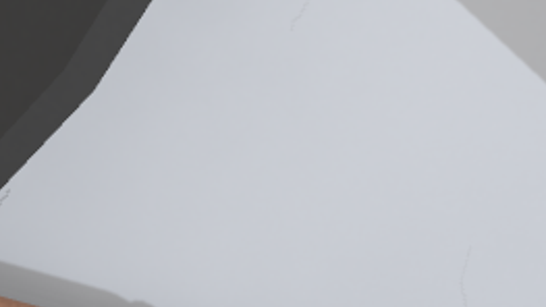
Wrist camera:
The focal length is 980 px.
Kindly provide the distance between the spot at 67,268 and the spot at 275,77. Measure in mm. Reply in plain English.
The distance separating the spot at 67,268 and the spot at 275,77 is roughly 34 millimetres.
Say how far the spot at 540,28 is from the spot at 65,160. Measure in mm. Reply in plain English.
A string stretched from the spot at 540,28 to the spot at 65,160 would measure 53 millimetres.
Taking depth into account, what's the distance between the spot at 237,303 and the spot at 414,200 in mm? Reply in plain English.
The estimated distance from the spot at 414,200 to the spot at 237,303 is 24 millimetres.
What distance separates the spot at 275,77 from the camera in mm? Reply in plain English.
Looking through the camera, the spot at 275,77 is about 104 millimetres away.
